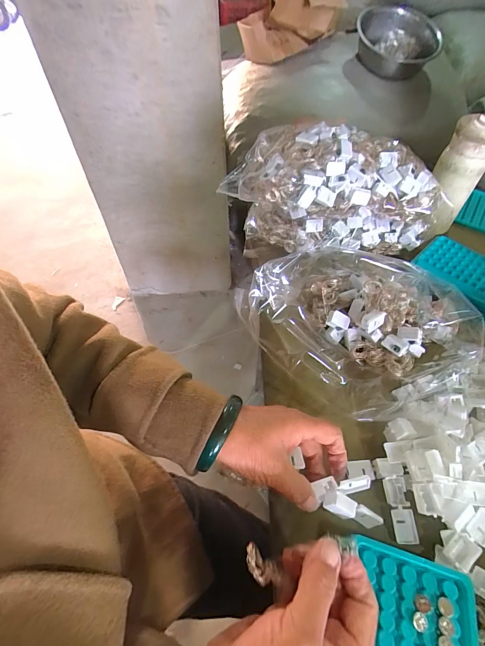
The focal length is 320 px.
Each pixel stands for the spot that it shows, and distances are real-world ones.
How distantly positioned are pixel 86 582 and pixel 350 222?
0.485 metres

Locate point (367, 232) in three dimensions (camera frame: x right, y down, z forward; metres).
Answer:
(0.187, -0.135, 0.478)

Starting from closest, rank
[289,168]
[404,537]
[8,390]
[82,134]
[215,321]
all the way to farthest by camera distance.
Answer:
1. [8,390]
2. [404,537]
3. [289,168]
4. [82,134]
5. [215,321]

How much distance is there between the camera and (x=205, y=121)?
2.761ft

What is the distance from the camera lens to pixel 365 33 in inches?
46.24

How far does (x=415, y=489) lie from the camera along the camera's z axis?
0.300 meters

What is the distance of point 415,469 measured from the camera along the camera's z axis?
30.0 centimetres

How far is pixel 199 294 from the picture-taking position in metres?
1.392

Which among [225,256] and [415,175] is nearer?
[415,175]

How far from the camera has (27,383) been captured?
17.3 cm

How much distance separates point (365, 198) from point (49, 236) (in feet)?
5.822

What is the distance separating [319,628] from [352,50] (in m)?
1.643

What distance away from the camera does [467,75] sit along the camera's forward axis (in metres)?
1.421

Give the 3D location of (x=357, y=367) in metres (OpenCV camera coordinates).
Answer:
(0.138, 0.054, 0.387)

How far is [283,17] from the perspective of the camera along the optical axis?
107.6cm

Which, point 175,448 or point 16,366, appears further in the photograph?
point 175,448

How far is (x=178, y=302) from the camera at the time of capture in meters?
1.369

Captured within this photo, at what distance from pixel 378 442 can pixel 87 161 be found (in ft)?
3.303

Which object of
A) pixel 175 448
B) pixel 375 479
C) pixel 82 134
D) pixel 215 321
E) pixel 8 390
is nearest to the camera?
pixel 8 390

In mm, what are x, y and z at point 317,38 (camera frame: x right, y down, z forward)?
(280, -1064, 1201)

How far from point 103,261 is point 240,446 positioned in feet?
4.901

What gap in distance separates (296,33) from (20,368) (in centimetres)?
147.0

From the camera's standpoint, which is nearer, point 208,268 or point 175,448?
point 175,448
